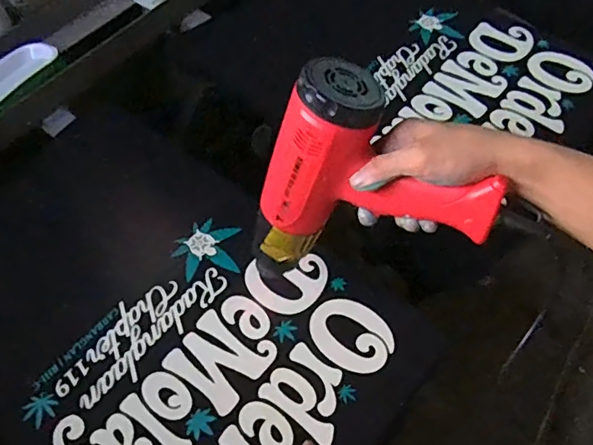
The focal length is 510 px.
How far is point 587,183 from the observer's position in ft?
1.186

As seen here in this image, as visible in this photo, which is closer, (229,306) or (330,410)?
(330,410)

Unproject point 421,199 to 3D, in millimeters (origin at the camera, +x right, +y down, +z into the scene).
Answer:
(102, -18, 411)

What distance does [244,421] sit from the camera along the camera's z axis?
559 millimetres

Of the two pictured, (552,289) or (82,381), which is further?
(552,289)

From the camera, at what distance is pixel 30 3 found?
0.957m

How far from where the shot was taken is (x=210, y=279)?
0.663 m

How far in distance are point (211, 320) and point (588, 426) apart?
1.301m

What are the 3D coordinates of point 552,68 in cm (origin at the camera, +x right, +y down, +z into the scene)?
(40.7, -24.4, 79.7)

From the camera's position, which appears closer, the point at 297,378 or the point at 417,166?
the point at 417,166

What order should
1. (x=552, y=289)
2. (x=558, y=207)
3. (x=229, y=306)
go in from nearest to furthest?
(x=558, y=207) → (x=229, y=306) → (x=552, y=289)

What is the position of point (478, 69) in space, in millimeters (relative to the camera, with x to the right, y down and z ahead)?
(293, -246, 818)

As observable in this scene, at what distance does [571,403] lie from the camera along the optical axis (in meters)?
1.413

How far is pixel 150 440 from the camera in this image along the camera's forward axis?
0.562 m

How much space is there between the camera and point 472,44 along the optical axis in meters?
0.857

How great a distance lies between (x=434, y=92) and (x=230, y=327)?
18.80 inches

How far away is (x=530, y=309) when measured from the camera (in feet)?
4.929

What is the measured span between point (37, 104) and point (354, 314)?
0.616 meters

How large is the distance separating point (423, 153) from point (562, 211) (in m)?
0.116

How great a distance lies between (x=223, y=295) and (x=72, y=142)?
1.424ft

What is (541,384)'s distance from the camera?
1435 millimetres

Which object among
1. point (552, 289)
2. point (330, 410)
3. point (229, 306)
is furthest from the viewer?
point (552, 289)

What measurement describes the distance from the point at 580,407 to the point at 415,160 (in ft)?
4.570
